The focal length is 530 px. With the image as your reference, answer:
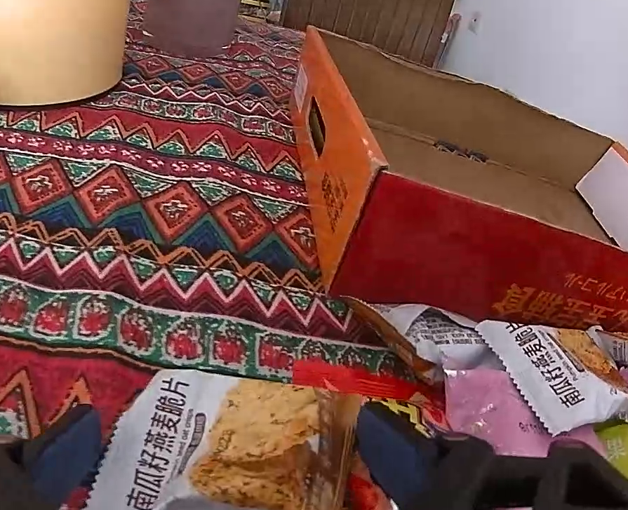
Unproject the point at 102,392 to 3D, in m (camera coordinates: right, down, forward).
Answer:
(-0.071, 0.047, 0.163)

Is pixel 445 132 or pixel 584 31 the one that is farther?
pixel 584 31

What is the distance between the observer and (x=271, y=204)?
29.1 cm

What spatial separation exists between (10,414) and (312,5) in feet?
3.78

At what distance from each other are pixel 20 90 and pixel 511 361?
31.6 centimetres

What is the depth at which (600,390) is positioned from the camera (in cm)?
17.3

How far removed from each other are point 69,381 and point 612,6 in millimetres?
1498

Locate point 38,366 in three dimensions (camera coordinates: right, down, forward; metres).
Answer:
(-0.096, 0.039, 0.164)

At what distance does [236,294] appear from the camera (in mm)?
225

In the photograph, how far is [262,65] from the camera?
468mm

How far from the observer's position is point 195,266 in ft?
0.76

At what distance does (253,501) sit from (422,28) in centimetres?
122.4

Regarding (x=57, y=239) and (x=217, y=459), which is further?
(x=57, y=239)

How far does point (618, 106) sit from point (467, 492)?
52.89 inches

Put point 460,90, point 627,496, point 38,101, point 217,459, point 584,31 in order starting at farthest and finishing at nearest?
point 584,31 → point 460,90 → point 38,101 → point 217,459 → point 627,496

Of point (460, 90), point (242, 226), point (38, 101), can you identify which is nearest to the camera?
point (242, 226)

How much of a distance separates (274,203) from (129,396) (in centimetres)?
15.4

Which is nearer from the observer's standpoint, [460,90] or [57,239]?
[57,239]

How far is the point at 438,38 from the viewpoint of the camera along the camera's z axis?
3.817 ft

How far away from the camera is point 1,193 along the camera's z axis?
22.7 centimetres

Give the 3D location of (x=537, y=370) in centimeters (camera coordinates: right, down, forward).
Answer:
(8.6, 4.2, 18.3)

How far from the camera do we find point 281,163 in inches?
13.13

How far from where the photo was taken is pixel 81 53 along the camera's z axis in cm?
29.9
